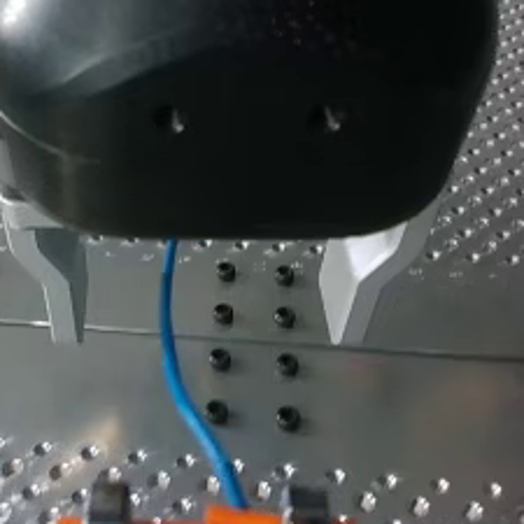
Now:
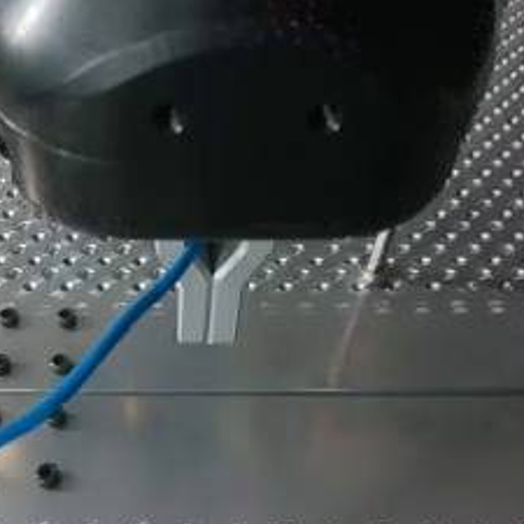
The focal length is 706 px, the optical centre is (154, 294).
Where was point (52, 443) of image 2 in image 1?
[285, 390]
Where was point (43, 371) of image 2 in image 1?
[265, 322]
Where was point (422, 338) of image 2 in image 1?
out of view
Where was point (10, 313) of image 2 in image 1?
[228, 267]
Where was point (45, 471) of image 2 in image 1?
[283, 415]
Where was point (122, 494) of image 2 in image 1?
[364, 444]
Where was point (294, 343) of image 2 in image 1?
out of view
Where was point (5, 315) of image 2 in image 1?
[223, 269]
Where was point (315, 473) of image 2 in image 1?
out of view
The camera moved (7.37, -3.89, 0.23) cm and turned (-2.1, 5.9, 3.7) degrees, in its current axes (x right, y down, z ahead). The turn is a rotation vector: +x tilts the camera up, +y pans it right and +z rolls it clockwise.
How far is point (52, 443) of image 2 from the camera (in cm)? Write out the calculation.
In image 1: (285, 390)
Lens distortion: small
With the camera's turn undone = (285, 390) rotated by (2.1, -5.9, -3.7) degrees = (216, 356)
Disparity in x = 216 - 52 = 164 px
Pixels from centre = 216 - 154 = 62 px
Depth = (focal length · move right - pixels from centre · move ahead) / disparity = (706 · 7.37 - 62 · 0.23) / 164 = (5203.22 - 14.26) / 164 = 5188.96 / 164 = 31.6 cm
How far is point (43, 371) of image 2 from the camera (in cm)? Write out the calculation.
In image 1: (265, 322)
Lens distortion: small
With the camera's turn undone = (265, 322) rotated by (2.1, -5.9, -3.7) degrees = (192, 291)
Disparity in x = 192 - 43 = 149 px
Pixels from centre = 192 - 154 = 38 px
Depth = (focal length · move right - pixels from centre · move ahead) / disparity = (706 · 7.37 - 38 · 0.23) / 149 = (5203.22 - 8.74) / 149 = 5194.48 / 149 = 34.9 cm
